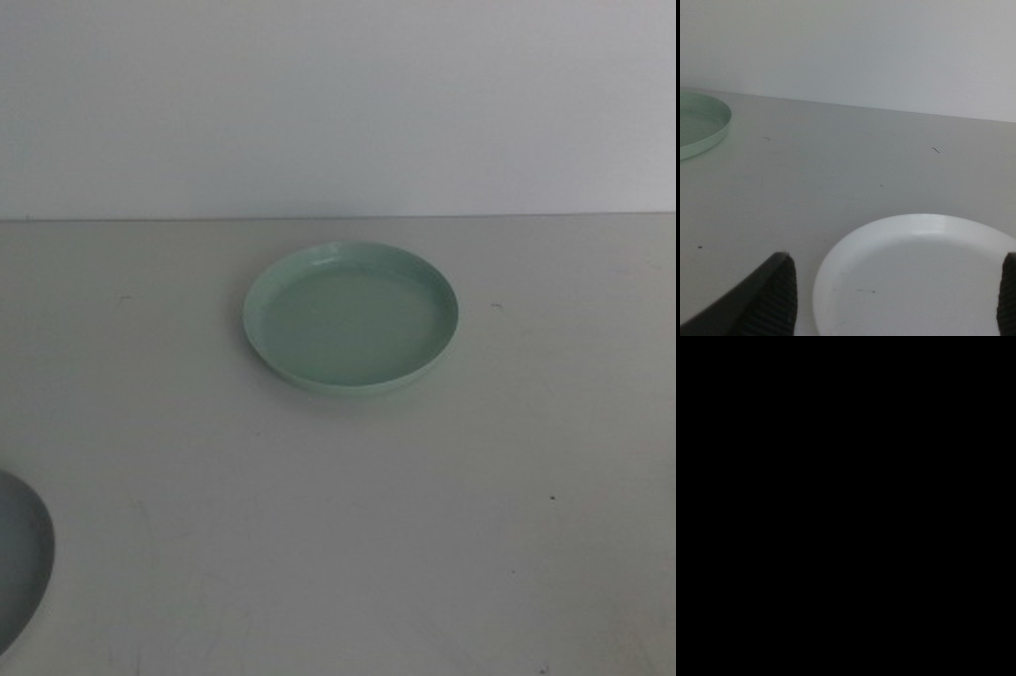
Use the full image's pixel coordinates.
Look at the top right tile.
Tell me how far the end effector's fingertips are from the white bowl at pixel x=925, y=252. In cm, please. Number only.
Answer: 26.1
